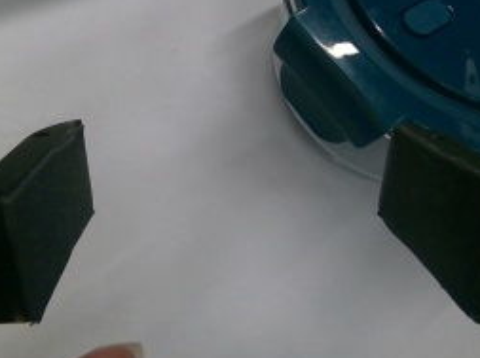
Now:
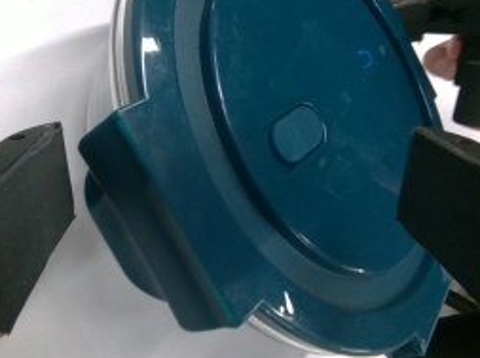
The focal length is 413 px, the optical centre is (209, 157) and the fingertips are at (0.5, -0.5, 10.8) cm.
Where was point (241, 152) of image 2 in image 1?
[384, 33]
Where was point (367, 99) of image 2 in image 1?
out of view
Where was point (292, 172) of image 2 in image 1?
[426, 41]
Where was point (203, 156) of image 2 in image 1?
[353, 35]
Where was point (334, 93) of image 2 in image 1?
out of view
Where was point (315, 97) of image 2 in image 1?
out of view
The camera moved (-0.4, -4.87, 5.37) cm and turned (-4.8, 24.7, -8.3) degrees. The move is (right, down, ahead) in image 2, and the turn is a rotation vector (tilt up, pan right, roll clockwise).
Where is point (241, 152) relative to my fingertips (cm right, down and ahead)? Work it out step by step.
In image 1: (384, 33)
Lens distortion: small
Without the rotation = (384, 33) rotated by (4.8, -24.7, 8.3) degrees = (216, 19)
Shift in y = 19 - 152 = -133 px
Pixels from centre = 19 - 157 = -138 px
Depth = (focal length · move down - pixels from centre · move ahead) / shift = (413 · (-4.87) - (-138) · 5.37) / (-133) = (-2011.31 - (-741.06)) / (-133) = -1270.25 / (-133) = 9.6 cm
Right of the camera = (x - centre x) · depth / focal length = (241 - 209) · 9.6 / 413 = 0.7 cm
Down from the camera = (y - centre y) · depth / focal length = (152 - 157) · 9.6 / 413 = -0.1 cm
Offset = (right, down, depth) - fingertips = (0.7, -0.1, 9.6) - (0.5, -0.5, 10.8) = (0.2, 0.4, -1.2) cm
Between the fingers? yes
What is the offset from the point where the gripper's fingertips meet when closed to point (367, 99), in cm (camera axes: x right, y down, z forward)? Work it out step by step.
In image 1: out of view, so can't triangulate
Depth by eye ≈ 13.9 cm
Right of the camera = (x - centre x) · depth / focal length = (367 - 209) · 13.9 / 413 = 5.3 cm
Down from the camera = (y - centre y) · depth / focal length = (99 - 157) · 13.9 / 413 = -2.0 cm
Offset = (right, down, depth) - fingertips = (5.3, -2.0, 13.9) - (0.5, -0.5, 10.8) = (4.8, -1.5, 3.1) cm
Between the fingers? no
